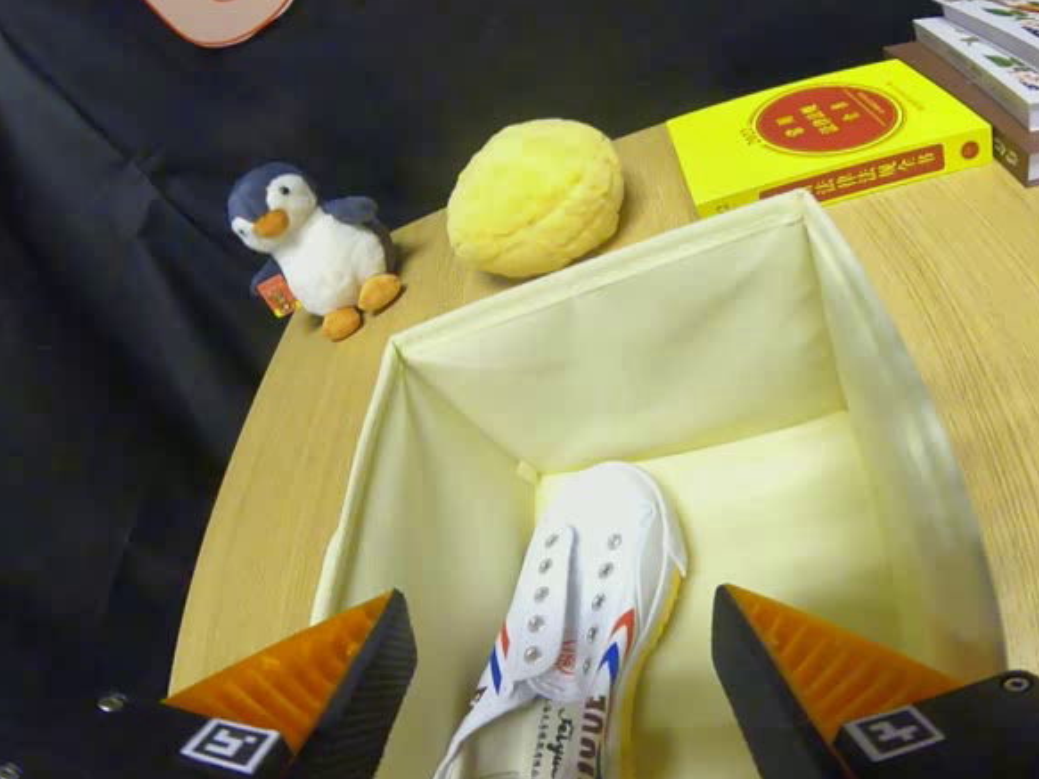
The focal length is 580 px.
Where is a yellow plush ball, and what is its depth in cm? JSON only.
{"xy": [540, 184], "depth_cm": 43.6}
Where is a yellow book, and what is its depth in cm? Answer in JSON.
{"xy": [858, 131], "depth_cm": 39.6}
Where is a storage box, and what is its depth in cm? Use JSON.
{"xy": [699, 357], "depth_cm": 25.7}
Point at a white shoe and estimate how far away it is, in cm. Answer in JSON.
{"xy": [596, 594], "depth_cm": 26.0}
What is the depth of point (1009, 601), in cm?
18.7
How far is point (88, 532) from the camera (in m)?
0.65
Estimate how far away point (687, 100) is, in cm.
67.2
